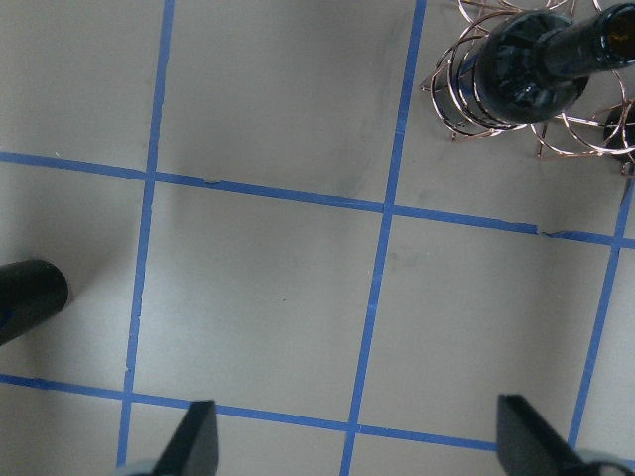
Question: What's the camera depth reading for the point at <476, 392>? Use cm.
Answer: Approximately 49.0cm

Question: the depth at the point at <440, 382>? Use cm.
Answer: Approximately 48.9cm

Question: How far from the camera would you say the point at <305, 354> is? Use cm.
Answer: Approximately 48.7cm

Question: Where along the depth axis is the point at <15, 366>, counting from the camera? Use cm.
Answer: Approximately 49.3cm

Question: How far off is the point at <206, 345> from whoever took this picture? Use cm.
Answer: Approximately 48.7cm

Question: What depth does the camera see the point at <383, 180> at? Use cm.
Answer: Approximately 46.4cm

